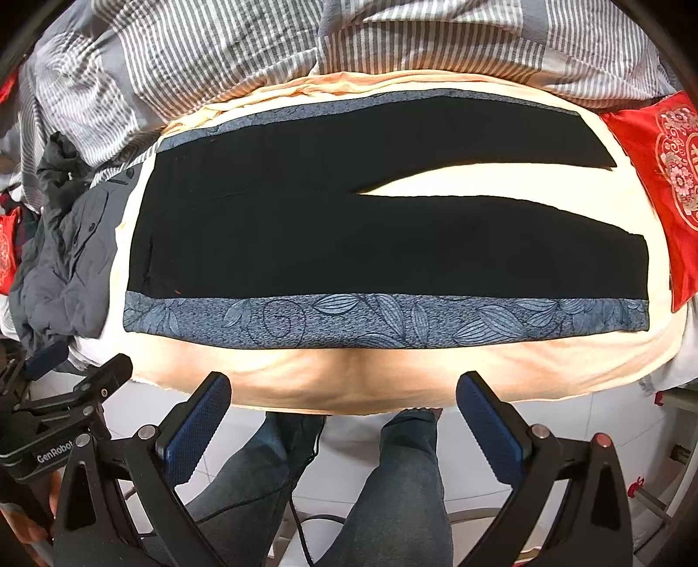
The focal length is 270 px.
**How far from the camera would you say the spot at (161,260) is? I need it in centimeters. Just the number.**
31.5

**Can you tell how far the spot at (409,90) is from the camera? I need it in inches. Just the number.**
12.7

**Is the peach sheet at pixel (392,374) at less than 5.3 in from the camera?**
No

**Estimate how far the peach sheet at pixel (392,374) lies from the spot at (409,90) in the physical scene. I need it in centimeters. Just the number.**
41.3

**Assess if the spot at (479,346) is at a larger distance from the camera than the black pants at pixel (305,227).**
No

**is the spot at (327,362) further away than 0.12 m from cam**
Yes

